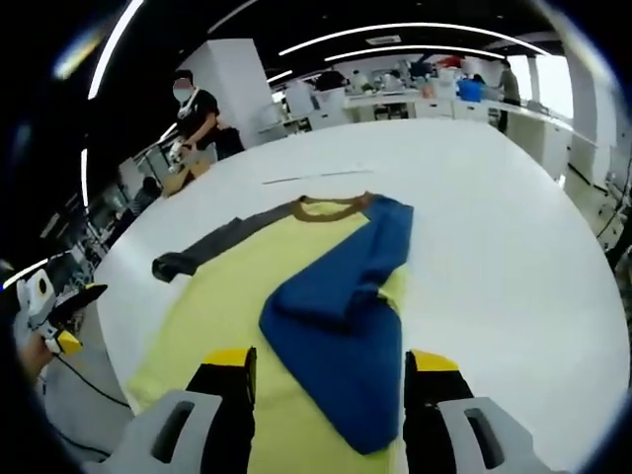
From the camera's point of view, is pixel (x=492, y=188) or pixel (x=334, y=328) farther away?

Pixel (x=492, y=188).

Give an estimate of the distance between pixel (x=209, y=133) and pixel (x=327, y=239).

~60.7 inches.

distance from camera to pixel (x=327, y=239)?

~10.7 inches.

